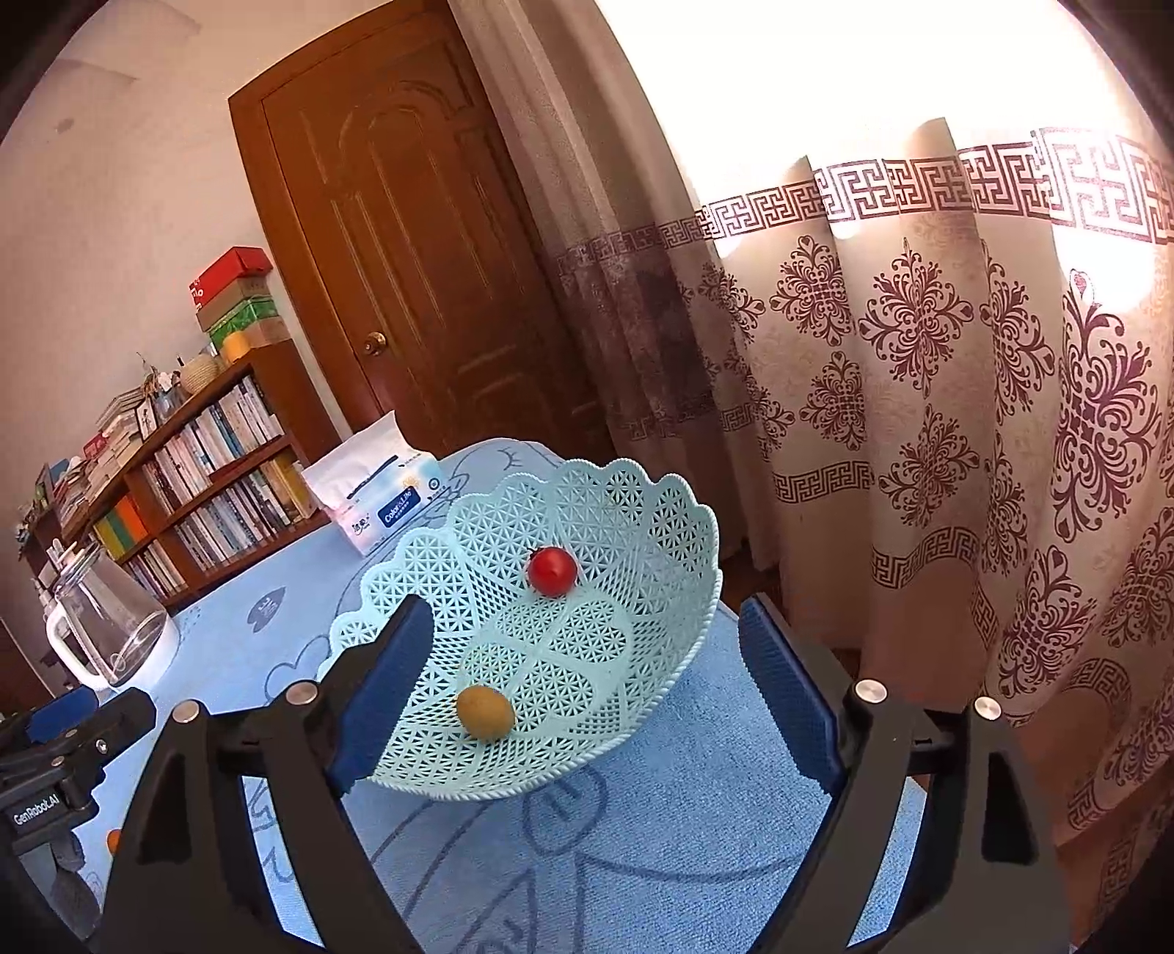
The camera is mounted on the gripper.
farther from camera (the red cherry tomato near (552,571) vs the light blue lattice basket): the red cherry tomato
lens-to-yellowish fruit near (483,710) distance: 18.1 centimetres
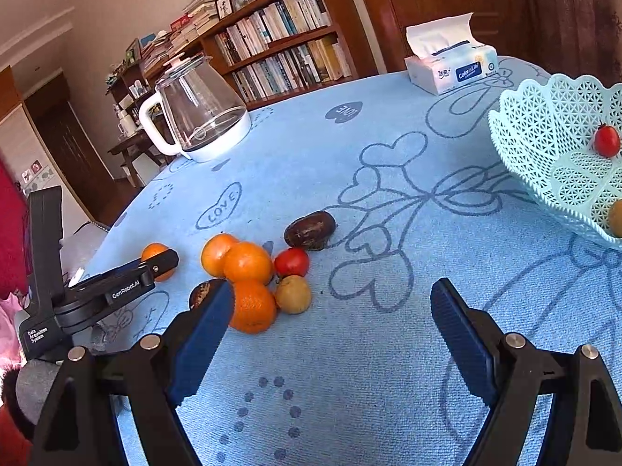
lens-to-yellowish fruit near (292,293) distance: 18.6 centimetres
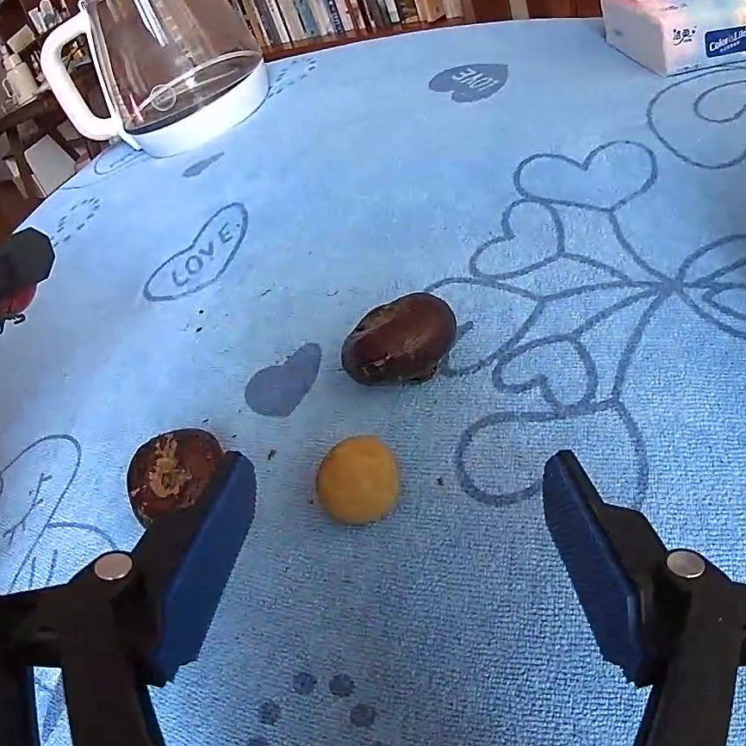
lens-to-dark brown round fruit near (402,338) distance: 17.5 centimetres
